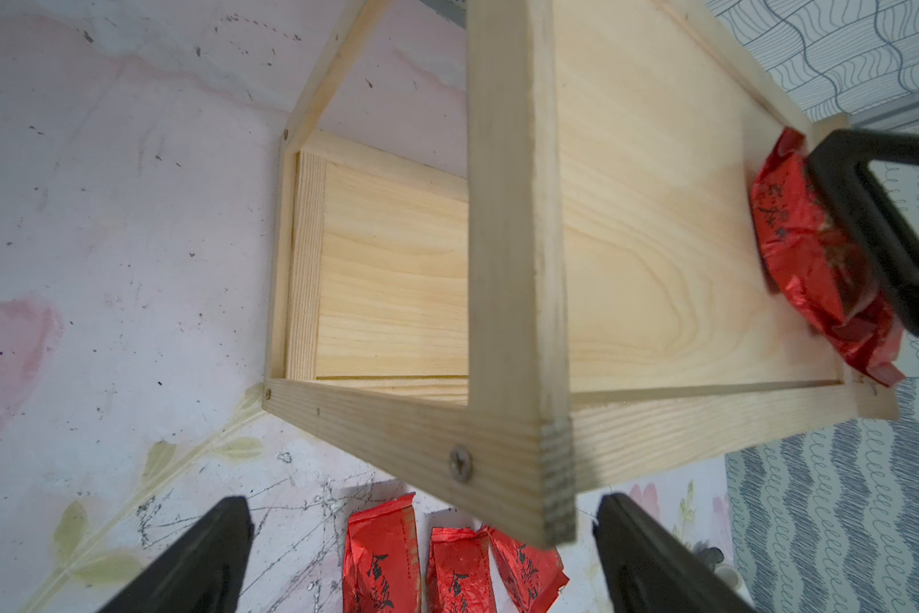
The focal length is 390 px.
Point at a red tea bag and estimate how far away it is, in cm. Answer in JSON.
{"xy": [383, 605], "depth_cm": 25.4}
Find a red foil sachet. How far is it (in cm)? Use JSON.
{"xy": [822, 273], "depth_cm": 17.2}
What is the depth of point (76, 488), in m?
0.20
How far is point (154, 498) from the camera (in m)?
0.22
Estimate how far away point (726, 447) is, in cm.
13.6
